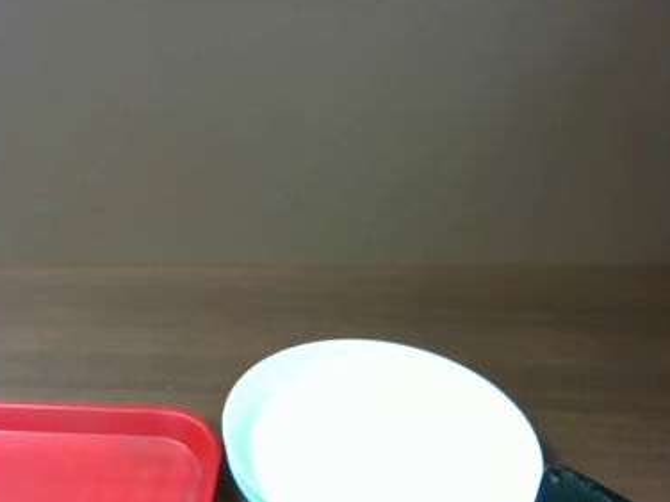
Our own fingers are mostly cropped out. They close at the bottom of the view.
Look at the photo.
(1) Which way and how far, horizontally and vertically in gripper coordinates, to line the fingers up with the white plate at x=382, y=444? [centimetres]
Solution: Right: 7.8 centimetres and down: 17.5 centimetres
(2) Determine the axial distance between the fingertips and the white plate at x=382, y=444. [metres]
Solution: ~0.217 metres
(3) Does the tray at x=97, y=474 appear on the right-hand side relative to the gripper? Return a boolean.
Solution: False
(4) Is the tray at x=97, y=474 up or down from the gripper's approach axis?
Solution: Down
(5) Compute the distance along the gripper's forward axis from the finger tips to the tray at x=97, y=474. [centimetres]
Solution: ~20.0 centimetres
